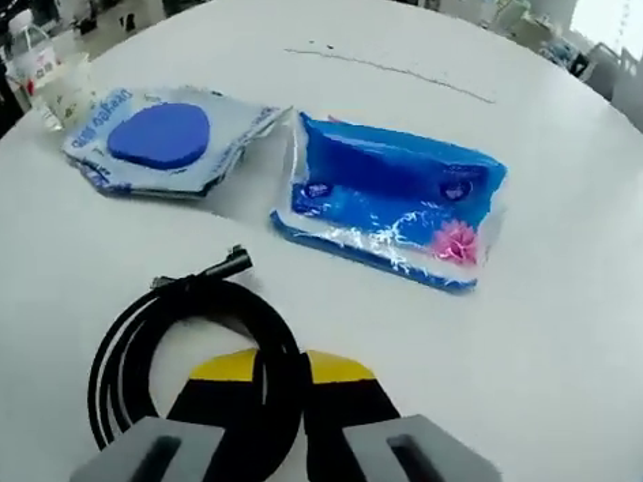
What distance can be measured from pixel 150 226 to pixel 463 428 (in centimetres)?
21.4

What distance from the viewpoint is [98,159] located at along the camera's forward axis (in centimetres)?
18.3

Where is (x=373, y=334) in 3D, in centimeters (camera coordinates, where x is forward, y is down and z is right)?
(13.5, 4.5, 2.6)

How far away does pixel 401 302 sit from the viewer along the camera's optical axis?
14.5 cm

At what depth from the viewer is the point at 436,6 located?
1.82 meters

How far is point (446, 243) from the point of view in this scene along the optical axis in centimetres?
15.8

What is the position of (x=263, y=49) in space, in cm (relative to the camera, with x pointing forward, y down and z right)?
(31.9, -25.5, -6.9)

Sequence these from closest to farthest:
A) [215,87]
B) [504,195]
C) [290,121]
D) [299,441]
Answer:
[299,441], [504,195], [290,121], [215,87]

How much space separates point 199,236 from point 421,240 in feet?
0.42

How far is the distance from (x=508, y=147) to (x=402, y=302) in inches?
8.11

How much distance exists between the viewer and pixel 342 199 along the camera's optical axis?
168mm

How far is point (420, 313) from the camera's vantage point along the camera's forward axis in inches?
5.57

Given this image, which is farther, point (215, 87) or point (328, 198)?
point (215, 87)

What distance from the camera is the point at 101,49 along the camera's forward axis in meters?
2.39

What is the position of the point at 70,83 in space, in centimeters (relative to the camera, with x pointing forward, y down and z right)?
(17.0, -15.6, -24.1)

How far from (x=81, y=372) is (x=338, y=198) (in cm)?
18.4

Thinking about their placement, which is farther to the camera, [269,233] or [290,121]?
[290,121]

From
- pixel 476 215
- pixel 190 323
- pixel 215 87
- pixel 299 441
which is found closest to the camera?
pixel 299 441

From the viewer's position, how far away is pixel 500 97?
0.29 m

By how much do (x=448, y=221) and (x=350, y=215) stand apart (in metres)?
0.06

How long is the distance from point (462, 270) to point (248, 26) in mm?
497

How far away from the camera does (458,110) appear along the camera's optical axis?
0.26 metres
